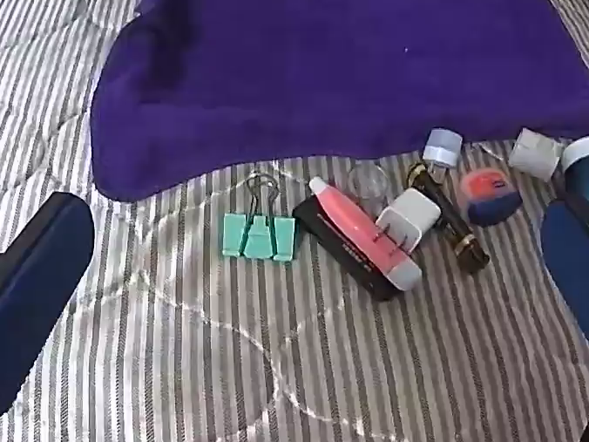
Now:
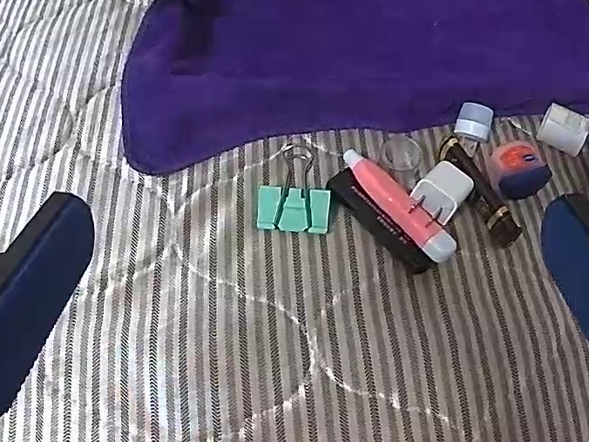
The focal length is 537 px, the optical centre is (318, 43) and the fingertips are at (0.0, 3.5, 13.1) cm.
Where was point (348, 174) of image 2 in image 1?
[314, 202]
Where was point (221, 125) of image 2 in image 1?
[189, 152]
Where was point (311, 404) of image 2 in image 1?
[275, 430]
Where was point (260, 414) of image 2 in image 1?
[224, 439]
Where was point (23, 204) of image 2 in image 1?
out of view
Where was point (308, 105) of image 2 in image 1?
[277, 132]
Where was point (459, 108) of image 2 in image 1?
[428, 134]
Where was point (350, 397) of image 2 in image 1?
[314, 424]
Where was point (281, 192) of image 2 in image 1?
[246, 220]
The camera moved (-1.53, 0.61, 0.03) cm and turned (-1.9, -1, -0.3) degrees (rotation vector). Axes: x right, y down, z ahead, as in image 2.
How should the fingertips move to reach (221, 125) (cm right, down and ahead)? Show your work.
In image 1: (189, 152)
Lens distortion: too large to triangulate
Depth by eye ≈ 32.6 cm
Right of the camera = (x − centre x) × depth ÷ focal length = (221 − 318) × 32.6 ÷ 537 = -5.9 cm
Down from the camera = (y − centre y) × depth ÷ focal length = (125 − 43) × 32.6 ÷ 537 = 5.0 cm
From the fingertips = (right, down, depth) − fingertips = (-5.9, 5.0, 32.6) − (0.0, 3.5, 13.1) = (-5.9, 1.5, 19.5) cm
If I closed now, would that point be between the fingertips? no
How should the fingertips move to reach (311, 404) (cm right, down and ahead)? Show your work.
In image 1: (275, 430)
Lens distortion: too large to triangulate
Depth by eye ≈ 22.7 cm
Right of the camera ≈ -0.3 cm
Down from the camera ≈ 18.3 cm
From the fingertips = (right, down, depth) − fingertips = (-0.3, 18.3, 22.7) − (0.0, 3.5, 13.1) = (-0.3, 14.8, 9.6) cm
If I closed now, would that point be between the fingertips? no
